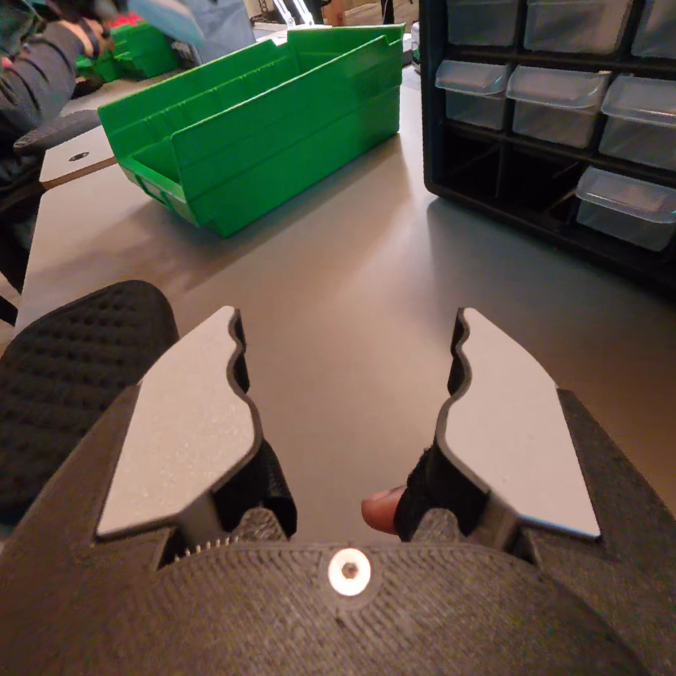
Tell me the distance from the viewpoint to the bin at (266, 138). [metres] Roughly 0.320 metres from the viewpoint.
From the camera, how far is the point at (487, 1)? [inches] Roughly 7.9 inches.
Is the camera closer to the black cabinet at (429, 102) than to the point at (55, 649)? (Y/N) N.
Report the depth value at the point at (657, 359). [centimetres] Its depth is about 18.2 centimetres.
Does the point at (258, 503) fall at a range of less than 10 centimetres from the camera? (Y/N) Y.
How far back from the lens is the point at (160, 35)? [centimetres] About 97.6 centimetres.
